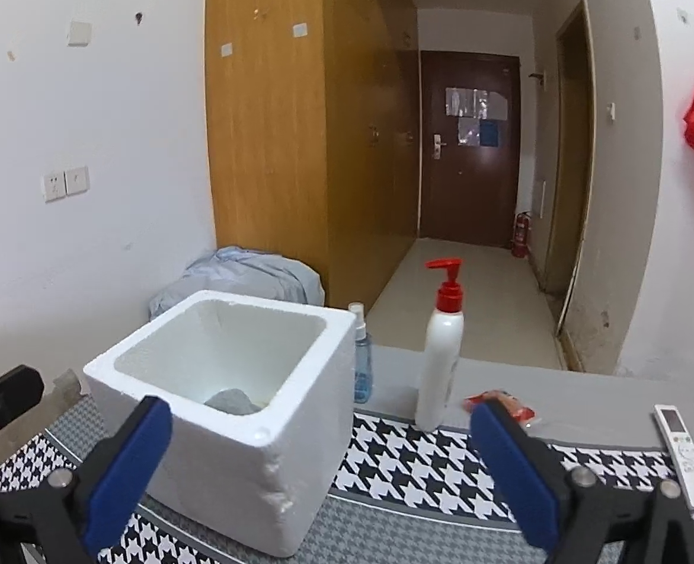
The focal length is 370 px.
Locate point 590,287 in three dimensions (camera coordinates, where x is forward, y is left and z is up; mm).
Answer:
(1559, -1252, -15)

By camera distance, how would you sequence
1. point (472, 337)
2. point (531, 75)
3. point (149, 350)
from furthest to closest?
point (531, 75)
point (472, 337)
point (149, 350)

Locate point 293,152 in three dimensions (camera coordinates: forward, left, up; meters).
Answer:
(1.398, 0.210, 0.528)

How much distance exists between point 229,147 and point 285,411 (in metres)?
1.52

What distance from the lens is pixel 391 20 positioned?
81.73 inches

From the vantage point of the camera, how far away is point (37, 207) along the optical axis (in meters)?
0.79

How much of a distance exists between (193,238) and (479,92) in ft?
10.25

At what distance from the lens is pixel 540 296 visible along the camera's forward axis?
99.46 inches

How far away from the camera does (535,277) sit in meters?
2.91

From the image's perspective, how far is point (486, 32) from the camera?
2869mm

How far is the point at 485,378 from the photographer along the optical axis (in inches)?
19.07

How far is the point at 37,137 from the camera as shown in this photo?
0.73 metres

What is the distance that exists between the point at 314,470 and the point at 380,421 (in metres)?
0.17

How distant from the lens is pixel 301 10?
1.15m

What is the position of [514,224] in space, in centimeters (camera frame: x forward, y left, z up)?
(348.2, -174.9, 60.6)

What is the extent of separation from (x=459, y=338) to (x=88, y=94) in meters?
1.29

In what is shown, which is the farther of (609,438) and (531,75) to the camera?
(531,75)

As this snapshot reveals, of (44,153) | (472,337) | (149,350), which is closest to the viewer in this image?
(149,350)

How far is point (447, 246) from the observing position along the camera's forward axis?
3.71 metres

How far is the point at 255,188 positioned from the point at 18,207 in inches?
38.99

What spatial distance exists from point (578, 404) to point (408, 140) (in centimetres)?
290.0

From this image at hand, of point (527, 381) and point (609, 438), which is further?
point (527, 381)

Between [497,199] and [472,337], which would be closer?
[472,337]
